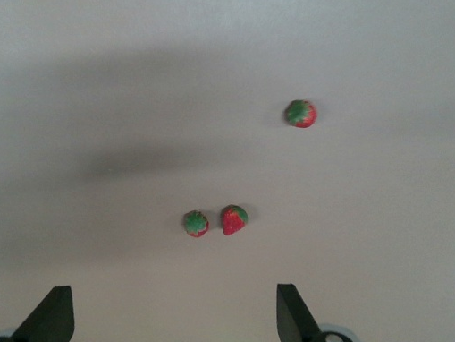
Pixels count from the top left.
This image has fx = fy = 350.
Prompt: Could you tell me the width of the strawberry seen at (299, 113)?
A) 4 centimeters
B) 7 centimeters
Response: A)

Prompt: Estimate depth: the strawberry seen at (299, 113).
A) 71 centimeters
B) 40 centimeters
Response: B)

